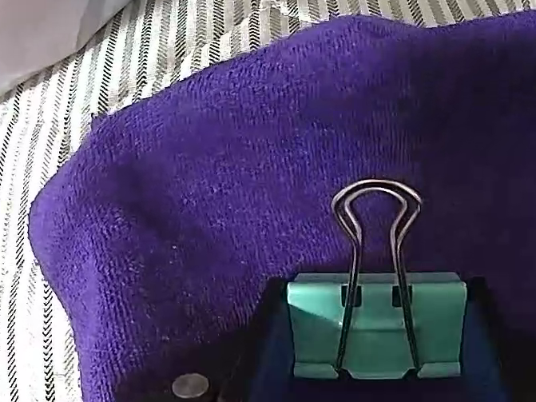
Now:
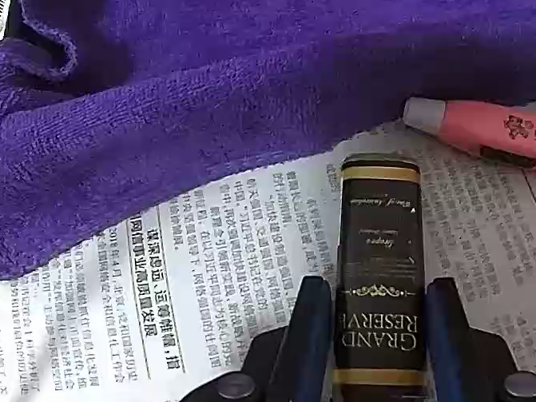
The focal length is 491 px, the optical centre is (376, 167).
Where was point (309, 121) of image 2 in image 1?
out of view
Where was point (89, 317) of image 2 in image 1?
out of view
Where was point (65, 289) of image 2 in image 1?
out of view
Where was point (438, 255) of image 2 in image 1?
out of view
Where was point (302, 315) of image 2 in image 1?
on the gripper
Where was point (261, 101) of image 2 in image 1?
out of view
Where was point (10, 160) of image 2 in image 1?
out of view
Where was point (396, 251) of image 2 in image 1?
out of view
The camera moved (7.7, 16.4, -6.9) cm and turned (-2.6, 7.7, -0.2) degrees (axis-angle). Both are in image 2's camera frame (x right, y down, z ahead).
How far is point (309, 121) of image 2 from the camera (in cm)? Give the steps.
Match in image 1: out of view, so can't triangulate
Depth ≈ 13.2 cm
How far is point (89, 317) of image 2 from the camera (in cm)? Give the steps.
Match in image 1: out of view, so can't triangulate
Depth ≈ 11.5 cm
